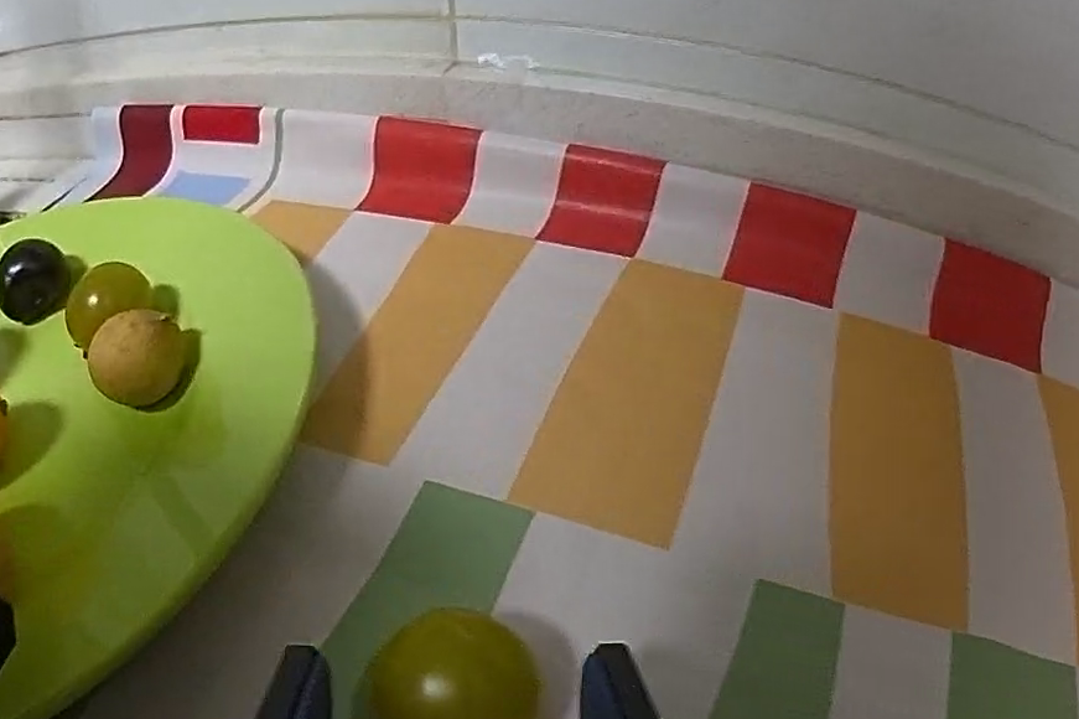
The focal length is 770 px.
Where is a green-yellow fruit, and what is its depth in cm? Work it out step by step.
Position in the image: (454, 687)
Edge pixels: (375, 717), (538, 663)
Apparent size = √((538 − 375)² + (717 − 663)²) = 172 px
Real size ≈ 2.9 cm
Depth = focal length × real size / apparent size = 770 × 2.9 / 172 = 13.0 cm
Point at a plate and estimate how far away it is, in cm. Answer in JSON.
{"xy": [247, 352], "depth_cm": 18.7}
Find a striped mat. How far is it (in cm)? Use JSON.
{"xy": [878, 476], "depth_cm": 16.9}
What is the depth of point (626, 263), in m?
0.234
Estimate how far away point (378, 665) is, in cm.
12.8
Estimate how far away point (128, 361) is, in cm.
17.8
